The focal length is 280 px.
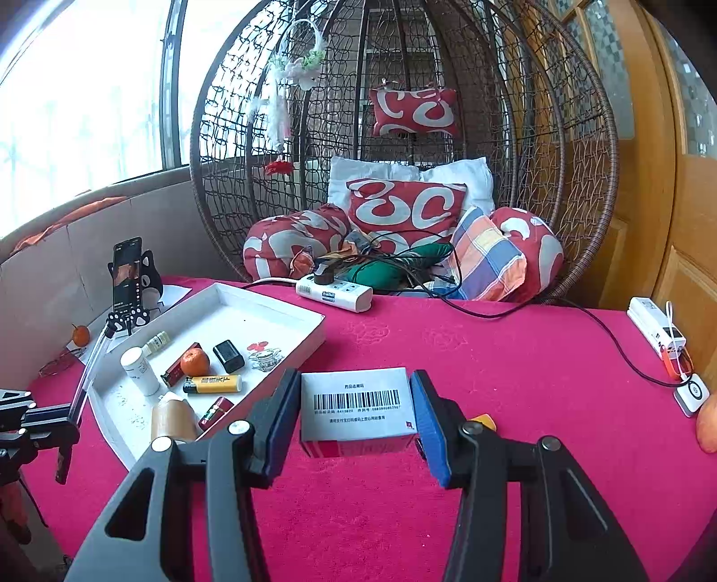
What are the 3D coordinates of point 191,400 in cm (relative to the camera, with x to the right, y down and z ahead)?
(-20.1, 11.9, 28.0)

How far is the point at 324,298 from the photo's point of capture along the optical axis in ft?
1.478

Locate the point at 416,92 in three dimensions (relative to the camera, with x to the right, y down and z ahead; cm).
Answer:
(21.0, -72.9, 73.6)

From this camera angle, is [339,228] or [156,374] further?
[339,228]

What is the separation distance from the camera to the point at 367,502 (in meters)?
0.186

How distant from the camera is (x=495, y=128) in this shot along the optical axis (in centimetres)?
71.3

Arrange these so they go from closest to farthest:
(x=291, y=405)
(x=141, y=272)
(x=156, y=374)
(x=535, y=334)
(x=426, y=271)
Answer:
(x=291, y=405)
(x=156, y=374)
(x=535, y=334)
(x=141, y=272)
(x=426, y=271)

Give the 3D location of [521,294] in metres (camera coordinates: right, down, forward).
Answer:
(0.281, -0.013, 0.409)

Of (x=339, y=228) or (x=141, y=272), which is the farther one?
(x=339, y=228)

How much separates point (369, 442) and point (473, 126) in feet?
3.399

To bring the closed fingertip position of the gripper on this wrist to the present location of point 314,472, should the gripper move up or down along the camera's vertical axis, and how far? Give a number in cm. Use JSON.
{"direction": "down", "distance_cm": 11.7}

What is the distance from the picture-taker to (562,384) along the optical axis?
0.262 m

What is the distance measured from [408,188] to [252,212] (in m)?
0.488

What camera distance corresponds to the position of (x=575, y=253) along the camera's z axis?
16.60 inches

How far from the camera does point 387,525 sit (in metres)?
0.166

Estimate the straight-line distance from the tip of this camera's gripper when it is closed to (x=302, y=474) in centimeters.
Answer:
15.3

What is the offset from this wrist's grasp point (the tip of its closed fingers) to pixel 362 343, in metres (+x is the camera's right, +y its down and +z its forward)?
(0.008, 0.019, 0.246)

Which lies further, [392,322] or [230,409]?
[392,322]

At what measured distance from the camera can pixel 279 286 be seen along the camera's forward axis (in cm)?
53.0

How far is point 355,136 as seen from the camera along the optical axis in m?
0.906

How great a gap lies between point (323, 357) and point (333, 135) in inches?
34.42

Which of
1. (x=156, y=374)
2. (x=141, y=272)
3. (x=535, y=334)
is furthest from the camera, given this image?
(x=141, y=272)

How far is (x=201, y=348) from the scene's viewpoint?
353 mm

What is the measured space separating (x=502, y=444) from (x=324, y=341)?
324 mm

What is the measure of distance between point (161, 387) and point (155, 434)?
132 millimetres

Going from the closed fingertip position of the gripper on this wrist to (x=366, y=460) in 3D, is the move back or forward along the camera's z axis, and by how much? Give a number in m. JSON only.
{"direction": "forward", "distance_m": 0.095}

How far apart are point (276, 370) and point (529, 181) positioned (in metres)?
0.829
